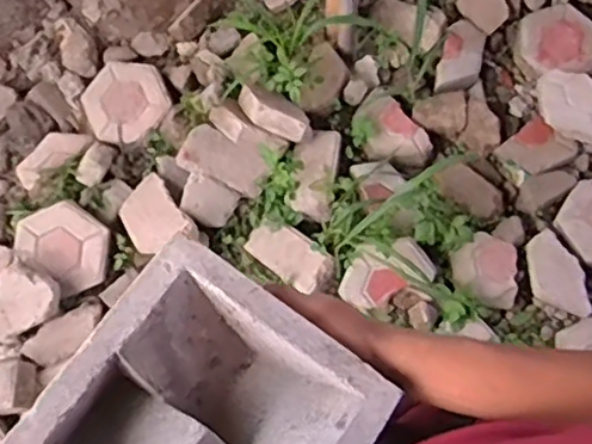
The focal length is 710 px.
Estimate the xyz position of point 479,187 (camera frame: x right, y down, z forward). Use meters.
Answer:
(0.423, -0.079, 1.643)

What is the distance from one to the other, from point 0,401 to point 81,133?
645 mm

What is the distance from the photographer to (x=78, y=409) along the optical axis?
0.476m

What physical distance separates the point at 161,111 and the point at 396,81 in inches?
22.75

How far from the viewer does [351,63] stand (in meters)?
1.775

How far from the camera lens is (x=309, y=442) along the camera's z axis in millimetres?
497

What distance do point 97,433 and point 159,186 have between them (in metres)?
1.158

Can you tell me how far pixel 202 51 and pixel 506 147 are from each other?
30.55 inches

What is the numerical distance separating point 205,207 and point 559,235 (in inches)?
31.91

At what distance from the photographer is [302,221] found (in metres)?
1.625

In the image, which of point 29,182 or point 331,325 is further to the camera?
point 29,182

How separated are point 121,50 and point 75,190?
376 mm

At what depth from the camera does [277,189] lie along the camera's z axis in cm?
161.8

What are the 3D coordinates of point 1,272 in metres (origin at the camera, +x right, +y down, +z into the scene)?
(-0.645, 0.111, 1.552)

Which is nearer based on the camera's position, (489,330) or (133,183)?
(489,330)

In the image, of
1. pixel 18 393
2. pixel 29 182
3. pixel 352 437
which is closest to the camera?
pixel 352 437

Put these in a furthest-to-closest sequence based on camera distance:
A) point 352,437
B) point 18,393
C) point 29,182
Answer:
point 29,182 > point 18,393 > point 352,437

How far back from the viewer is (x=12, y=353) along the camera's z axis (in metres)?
1.542

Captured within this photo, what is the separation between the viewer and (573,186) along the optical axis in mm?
1658

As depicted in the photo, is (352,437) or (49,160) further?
(49,160)

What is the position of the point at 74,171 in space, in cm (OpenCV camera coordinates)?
(-51.8, -11.9, 165.3)

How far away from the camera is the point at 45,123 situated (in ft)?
5.652

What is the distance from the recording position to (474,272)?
157.9cm
